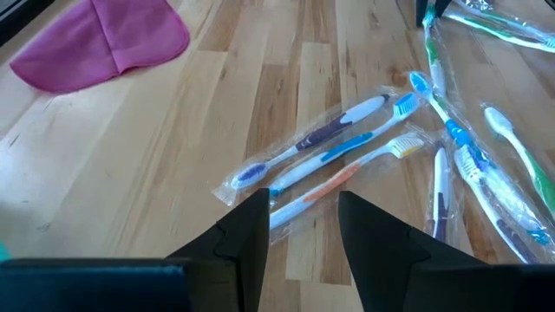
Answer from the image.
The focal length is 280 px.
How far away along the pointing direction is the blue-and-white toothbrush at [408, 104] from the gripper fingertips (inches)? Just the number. 7.3
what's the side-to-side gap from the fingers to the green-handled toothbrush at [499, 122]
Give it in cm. right by 19.0
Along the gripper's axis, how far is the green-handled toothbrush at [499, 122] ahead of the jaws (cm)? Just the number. 15.3
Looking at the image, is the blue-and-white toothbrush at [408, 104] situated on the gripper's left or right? right
